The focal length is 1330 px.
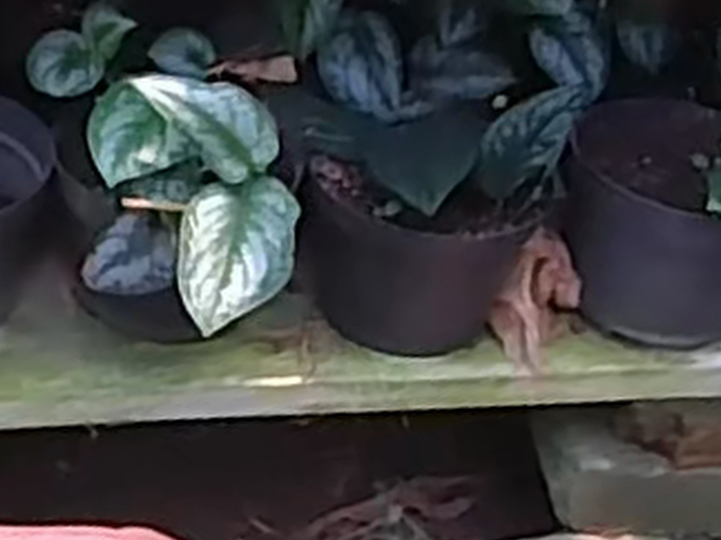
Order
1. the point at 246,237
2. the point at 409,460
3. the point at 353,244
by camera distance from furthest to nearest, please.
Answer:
the point at 409,460
the point at 353,244
the point at 246,237

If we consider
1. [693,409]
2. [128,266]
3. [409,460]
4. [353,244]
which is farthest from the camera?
[409,460]

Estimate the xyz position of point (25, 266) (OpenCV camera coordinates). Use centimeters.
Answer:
(-25.2, -0.3, 99.1)

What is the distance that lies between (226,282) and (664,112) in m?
0.53

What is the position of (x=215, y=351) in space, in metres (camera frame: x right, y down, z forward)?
(-0.106, 0.060, 0.970)

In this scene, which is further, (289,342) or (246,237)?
(289,342)

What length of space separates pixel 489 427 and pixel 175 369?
347mm

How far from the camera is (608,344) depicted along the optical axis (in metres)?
1.04

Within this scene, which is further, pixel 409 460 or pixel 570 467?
pixel 409 460

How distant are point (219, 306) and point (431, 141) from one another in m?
0.29

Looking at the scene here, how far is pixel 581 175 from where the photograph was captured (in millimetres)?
1001

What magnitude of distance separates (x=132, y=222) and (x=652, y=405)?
0.44 metres

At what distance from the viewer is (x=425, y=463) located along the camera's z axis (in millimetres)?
1185

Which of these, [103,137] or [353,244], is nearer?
[103,137]

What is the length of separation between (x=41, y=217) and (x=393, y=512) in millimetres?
416

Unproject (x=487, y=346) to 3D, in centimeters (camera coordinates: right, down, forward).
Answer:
(9.5, 5.8, 101.0)

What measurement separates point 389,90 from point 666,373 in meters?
0.30

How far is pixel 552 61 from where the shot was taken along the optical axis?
102.9 cm

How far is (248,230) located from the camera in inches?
28.87

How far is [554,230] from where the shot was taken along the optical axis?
1.05 meters

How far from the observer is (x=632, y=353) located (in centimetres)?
102.7

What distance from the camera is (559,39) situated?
1.03 m

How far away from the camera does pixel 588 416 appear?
1.04 m
